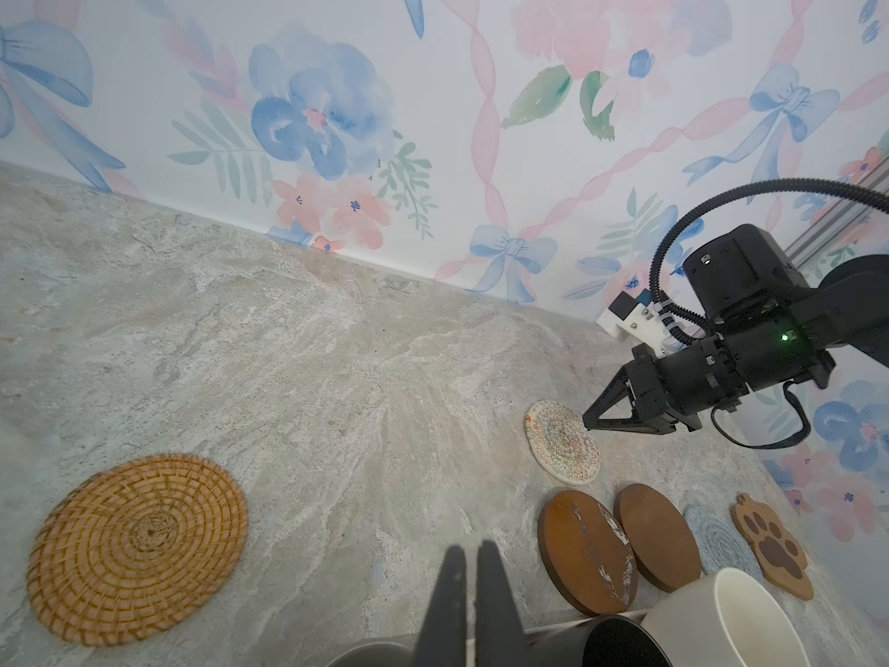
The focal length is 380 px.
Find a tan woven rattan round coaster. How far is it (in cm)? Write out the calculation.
Location: (139, 544)
Edges: (109, 471), (165, 629)
Size in pixels = sqrt((165 - 109)**2 + (629 - 471)**2) = 168 px
Actual size ~ 10.4 cm
Distance from the camera = focal length * actual size / size in pixels = 380 * 10.4 / 168 = 23.5 cm
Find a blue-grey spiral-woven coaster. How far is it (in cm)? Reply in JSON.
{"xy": [724, 549], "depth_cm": 47.0}
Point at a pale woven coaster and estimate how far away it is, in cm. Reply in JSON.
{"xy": [562, 445], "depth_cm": 45.7}
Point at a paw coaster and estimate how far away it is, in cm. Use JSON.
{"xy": [774, 544], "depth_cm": 51.6}
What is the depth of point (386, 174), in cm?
48.0
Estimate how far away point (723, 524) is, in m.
0.500
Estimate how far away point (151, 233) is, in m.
0.400
